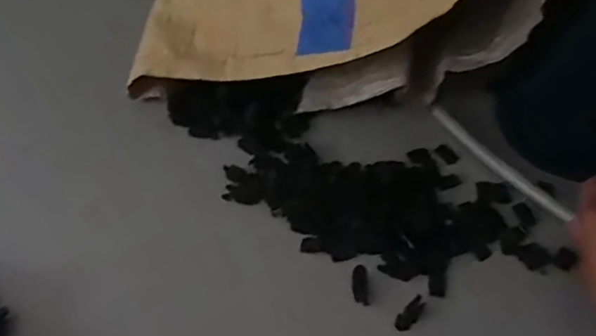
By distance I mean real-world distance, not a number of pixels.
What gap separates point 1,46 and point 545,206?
551 millimetres

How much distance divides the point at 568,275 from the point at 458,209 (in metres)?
0.097

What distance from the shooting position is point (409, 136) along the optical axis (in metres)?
0.531

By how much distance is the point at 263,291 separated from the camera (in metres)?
0.432

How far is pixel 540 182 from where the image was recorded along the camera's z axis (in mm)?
495

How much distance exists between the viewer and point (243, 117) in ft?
1.746

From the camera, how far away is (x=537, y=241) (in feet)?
1.478

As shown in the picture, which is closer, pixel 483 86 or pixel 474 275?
pixel 474 275

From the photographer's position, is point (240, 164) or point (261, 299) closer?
point (261, 299)

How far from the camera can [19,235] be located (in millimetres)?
473

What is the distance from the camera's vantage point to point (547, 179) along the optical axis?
1.620 ft

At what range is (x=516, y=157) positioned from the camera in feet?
1.707

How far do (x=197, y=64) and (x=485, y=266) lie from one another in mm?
305

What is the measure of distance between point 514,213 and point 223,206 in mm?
245

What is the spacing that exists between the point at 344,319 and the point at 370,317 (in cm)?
1.9

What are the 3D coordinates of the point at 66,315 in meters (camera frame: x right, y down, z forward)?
(-0.172, 0.109, 0.417)

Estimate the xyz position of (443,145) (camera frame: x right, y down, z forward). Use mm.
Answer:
(135, -21, 518)

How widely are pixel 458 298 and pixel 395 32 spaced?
210mm

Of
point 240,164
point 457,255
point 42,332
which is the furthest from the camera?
point 240,164

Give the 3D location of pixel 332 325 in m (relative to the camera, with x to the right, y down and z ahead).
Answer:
(0.025, 0.116, 0.414)

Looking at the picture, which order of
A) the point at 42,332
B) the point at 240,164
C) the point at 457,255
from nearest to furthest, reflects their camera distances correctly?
the point at 42,332 → the point at 457,255 → the point at 240,164

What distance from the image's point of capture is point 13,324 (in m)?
0.411
